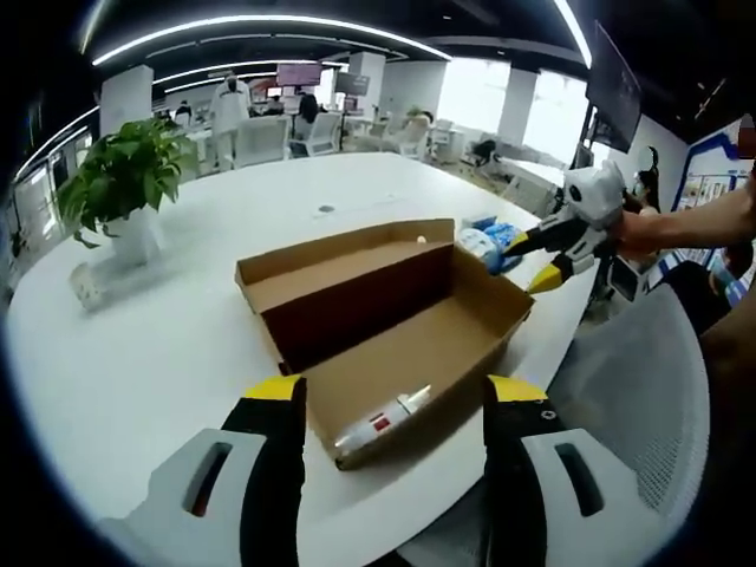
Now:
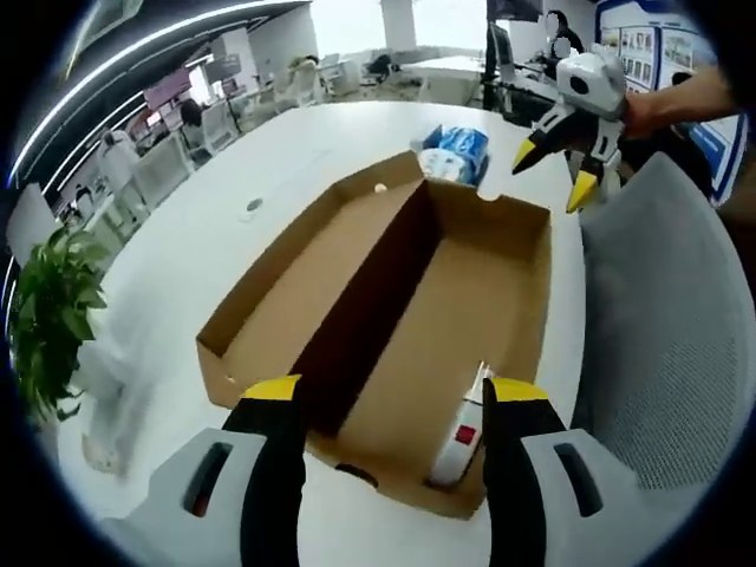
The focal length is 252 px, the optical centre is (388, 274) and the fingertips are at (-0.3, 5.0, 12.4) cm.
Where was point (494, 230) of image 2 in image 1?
[488, 304]
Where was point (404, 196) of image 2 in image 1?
[430, 247]
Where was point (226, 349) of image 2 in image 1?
[251, 283]
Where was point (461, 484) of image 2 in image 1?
[353, 453]
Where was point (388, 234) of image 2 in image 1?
[403, 264]
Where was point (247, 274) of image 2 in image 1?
[295, 246]
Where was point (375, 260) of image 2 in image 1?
[388, 275]
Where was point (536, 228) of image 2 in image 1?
[519, 311]
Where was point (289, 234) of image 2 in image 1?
[341, 238]
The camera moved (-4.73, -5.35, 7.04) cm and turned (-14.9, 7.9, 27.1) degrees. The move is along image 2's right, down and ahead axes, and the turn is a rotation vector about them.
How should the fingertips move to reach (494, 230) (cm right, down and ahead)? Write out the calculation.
In image 1: (488, 304)
Lens distortion: small
Without the rotation = (488, 304) rotated by (14.9, -7.9, -27.1) degrees = (440, 200)
Disparity in x = 440 - 494 = -54 px
Pixels from centre = 440 - 388 = 52 px
Depth = (focal length * move right - pixels from centre * move ahead) / disparity = (252 * (-4.73) - 52 * 7.04) / (-54) = (-1191.96 - 366.08) / (-54) = -1558.04 / (-54) = 28.9 cm
Right of the camera ~ 13.1 cm
Down from the camera ~ -5.4 cm
Offset = (right, down, depth) - fingertips = (13.1, -5.4, 28.9) - (-0.3, 5.0, 12.4) = (13.4, -10.4, 16.5) cm
Is that point where the fingertips would close? no
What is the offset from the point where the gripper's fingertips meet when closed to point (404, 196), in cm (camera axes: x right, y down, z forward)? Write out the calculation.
In image 1: (430, 247)
Lens distortion: small
Without the rotation = (430, 247) rotated by (14.9, -7.9, -27.1) degrees = (364, 171)
Disparity in x = 364 - 404 = -40 px
Pixels from centre = 364 - 388 = -24 px
Depth = (focal length * move right - pixels from centre * move ahead) / disparity = (252 * (-4.73) - (-24) * 7.04) / (-40) = (-1191.96 - (-168.96)) / (-40) = -1023 / (-40) = 25.6 cm
Right of the camera ~ 1.7 cm
Down from the camera ~ -8.2 cm
Offset = (right, down, depth) - fingertips = (1.7, -8.2, 25.6) - (-0.3, 5.0, 12.4) = (2.0, -13.2, 13.2) cm
Is that point where the fingertips would close? no
